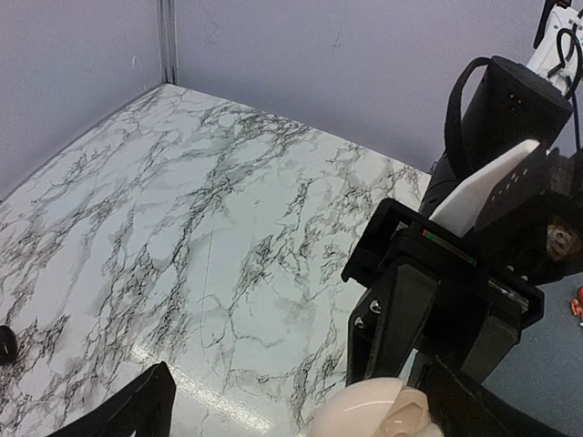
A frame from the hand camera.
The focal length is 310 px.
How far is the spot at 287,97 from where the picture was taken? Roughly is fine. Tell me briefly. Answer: Looks like 67 cm.
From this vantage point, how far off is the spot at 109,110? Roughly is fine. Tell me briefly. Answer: Depth: 61 cm.
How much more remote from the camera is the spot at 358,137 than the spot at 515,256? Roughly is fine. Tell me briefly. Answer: Roughly 59 cm farther from the camera.
